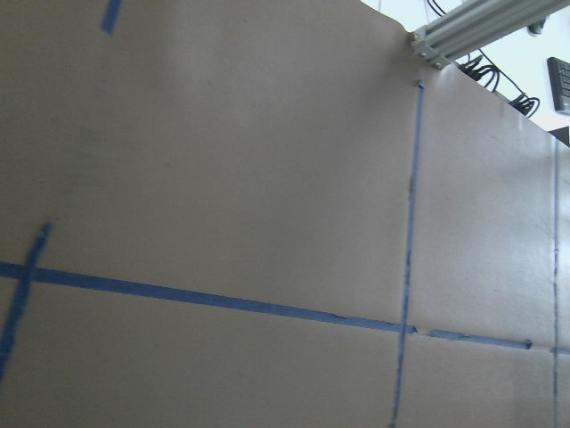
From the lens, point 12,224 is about 293 mm away.
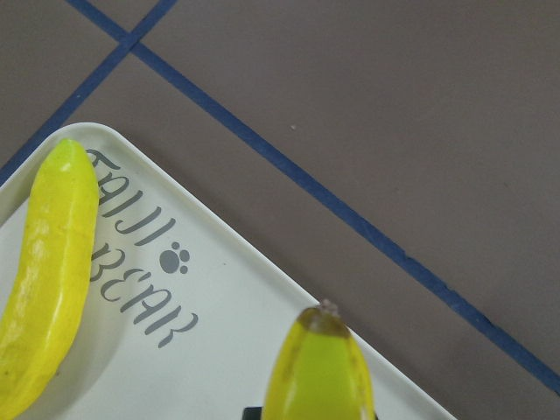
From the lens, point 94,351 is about 253 mm away.
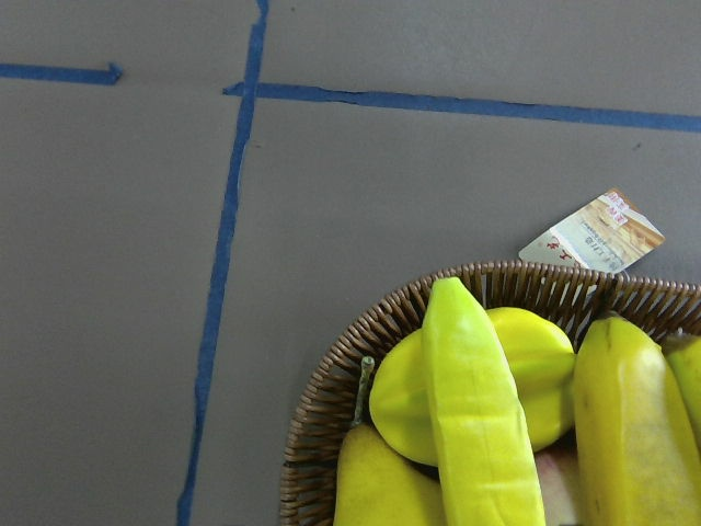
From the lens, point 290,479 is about 255 mm away.
